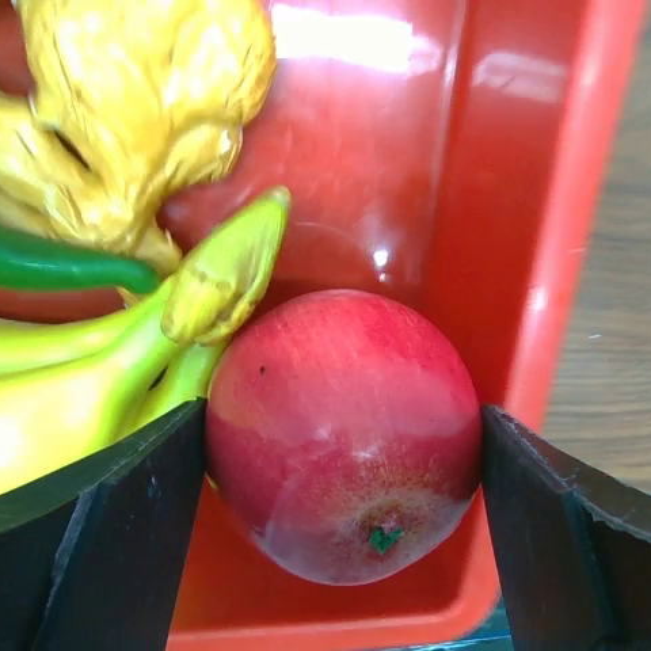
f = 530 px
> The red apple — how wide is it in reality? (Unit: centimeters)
To grasp the red apple, the gripper must open about 6.7 centimeters.
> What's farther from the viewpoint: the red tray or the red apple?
Of the two, the red tray and the red apple, the farther is the red tray.
